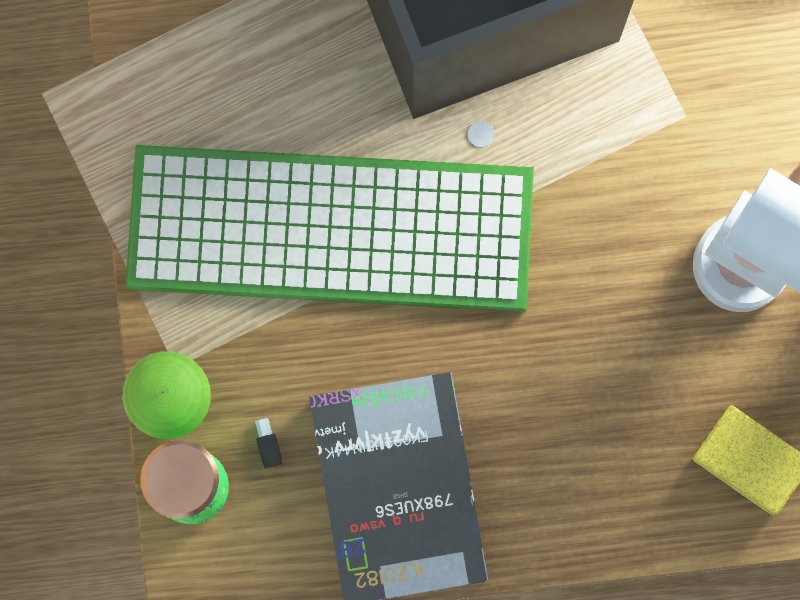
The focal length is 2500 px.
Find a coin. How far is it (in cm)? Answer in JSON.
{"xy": [480, 134], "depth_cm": 225.7}
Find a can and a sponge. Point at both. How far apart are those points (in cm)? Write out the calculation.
Can: pixel (184, 482), depth ≈ 209.8 cm
Sponge: pixel (750, 460), depth ≈ 218.6 cm
Difference in the image plane ≈ 48.7 cm
Depth difference = 218.6 - 209.8 = 8.8 cm
Straight-line distance = sqrt(difference in the image plane^2 + depth difference^2) = sqrt(48.7^2 + 8.8^2) = 49.5 cm
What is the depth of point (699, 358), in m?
2.232
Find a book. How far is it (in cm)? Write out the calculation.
Location: (398, 488)
Edge pixels: (327, 501), (469, 476)
Apparent size = sqrt((469 - 327)^2 + (501 - 476)^2) = 144 px
True size ≈ 12.6 cm
Depth = focal length * true size / apparent size = 2500 * 12.6 / 144 = 218.8 cm
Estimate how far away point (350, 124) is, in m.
2.261
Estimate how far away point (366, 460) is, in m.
2.188
